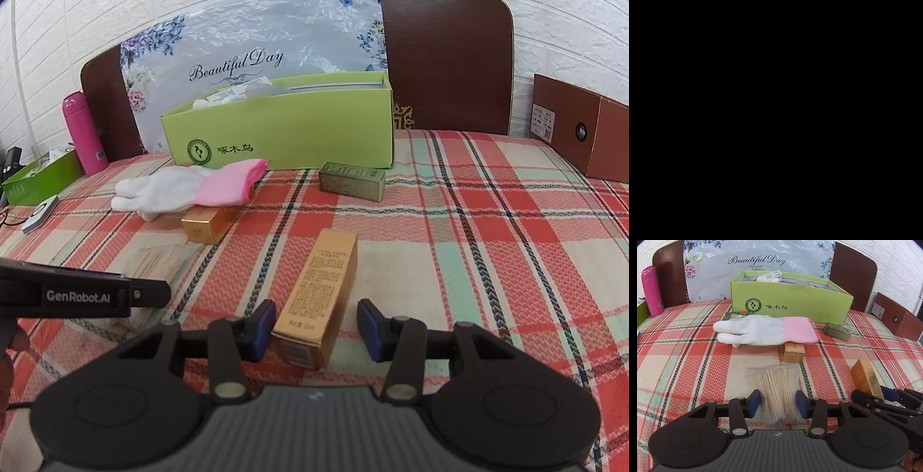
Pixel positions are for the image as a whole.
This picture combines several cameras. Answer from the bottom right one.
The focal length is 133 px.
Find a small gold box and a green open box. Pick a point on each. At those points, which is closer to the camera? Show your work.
Small gold box: at (793, 352), depth: about 19.3 cm
Green open box: at (797, 306), depth: about 27.4 cm
Depths: 19.3 < 27.4
Closer to the camera: small gold box
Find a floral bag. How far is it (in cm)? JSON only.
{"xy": [758, 263], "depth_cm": 31.8}
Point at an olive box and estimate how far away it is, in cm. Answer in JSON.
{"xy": [837, 331], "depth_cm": 26.5}
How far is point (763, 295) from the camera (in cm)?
25.0
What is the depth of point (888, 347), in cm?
29.7
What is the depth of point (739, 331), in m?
0.180
